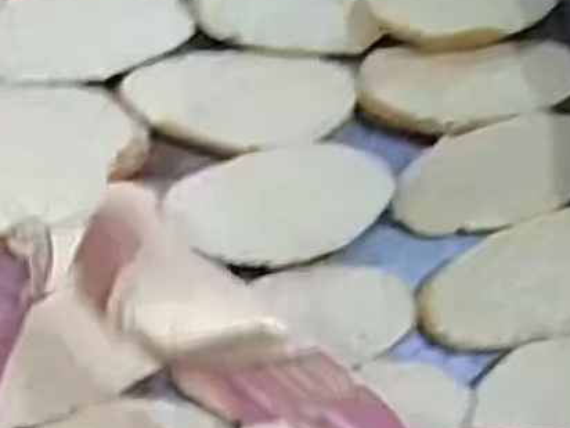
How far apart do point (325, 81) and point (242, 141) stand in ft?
0.146

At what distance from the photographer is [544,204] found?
0.417m

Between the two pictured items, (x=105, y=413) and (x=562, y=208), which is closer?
(x=105, y=413)

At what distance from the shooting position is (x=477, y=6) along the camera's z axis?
1.400 feet

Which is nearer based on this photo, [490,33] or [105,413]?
[105,413]

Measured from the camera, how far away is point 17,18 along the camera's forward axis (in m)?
0.401

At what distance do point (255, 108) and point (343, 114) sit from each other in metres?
0.036

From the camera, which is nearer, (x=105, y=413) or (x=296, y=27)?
(x=105, y=413)

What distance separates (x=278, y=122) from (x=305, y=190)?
32 mm

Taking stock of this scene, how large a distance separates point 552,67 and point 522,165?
47 millimetres

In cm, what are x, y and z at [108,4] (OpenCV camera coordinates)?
(-7.2, -8.5, 41.0)

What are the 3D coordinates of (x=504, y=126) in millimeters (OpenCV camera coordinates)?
(87, -35, 414)

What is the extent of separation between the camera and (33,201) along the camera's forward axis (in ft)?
0.802

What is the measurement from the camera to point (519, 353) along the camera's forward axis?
403mm

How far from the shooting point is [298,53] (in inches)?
16.47

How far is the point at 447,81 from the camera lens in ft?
1.381

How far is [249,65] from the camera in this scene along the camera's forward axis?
418 millimetres

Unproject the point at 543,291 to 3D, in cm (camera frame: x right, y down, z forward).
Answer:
(9.9, 2.9, 41.1)

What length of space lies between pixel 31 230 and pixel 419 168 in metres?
0.218

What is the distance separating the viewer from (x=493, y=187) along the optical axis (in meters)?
0.416

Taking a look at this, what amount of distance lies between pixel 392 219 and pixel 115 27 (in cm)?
13.6
